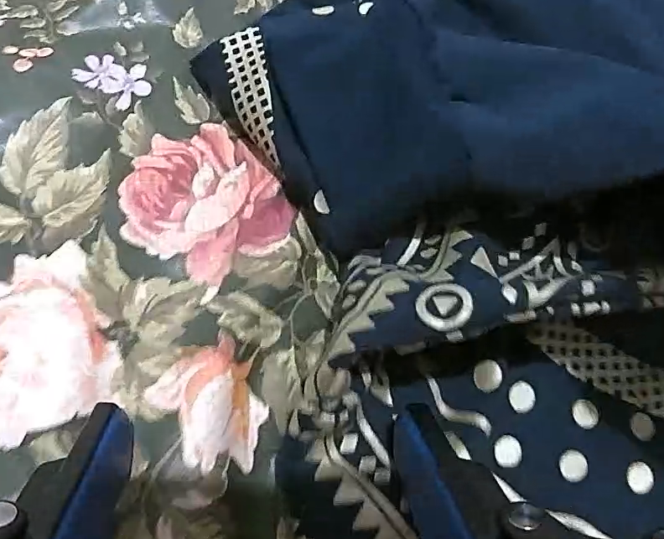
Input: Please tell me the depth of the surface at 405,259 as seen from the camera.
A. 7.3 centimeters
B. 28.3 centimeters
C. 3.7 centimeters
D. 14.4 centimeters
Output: D
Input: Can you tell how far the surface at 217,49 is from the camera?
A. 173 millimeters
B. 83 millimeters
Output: A
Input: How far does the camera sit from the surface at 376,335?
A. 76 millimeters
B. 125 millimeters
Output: B
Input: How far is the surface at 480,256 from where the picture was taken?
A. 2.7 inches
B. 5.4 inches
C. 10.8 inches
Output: B
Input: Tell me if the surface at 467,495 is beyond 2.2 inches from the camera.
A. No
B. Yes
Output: B
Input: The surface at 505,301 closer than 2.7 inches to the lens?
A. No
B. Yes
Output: A
